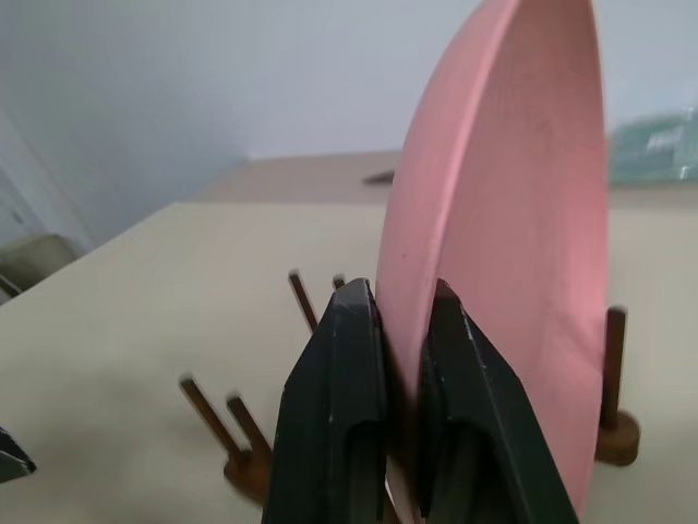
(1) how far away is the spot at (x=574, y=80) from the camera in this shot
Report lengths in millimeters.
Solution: 160
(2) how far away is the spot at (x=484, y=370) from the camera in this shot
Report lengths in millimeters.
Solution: 63
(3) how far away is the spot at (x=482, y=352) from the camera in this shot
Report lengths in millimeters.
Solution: 66
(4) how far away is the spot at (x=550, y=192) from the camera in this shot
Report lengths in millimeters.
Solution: 185
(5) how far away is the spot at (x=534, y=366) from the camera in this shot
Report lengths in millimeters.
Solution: 182
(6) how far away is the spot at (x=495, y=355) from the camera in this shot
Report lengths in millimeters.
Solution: 67
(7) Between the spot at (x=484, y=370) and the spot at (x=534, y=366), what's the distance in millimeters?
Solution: 136
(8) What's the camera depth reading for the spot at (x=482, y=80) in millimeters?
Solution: 68
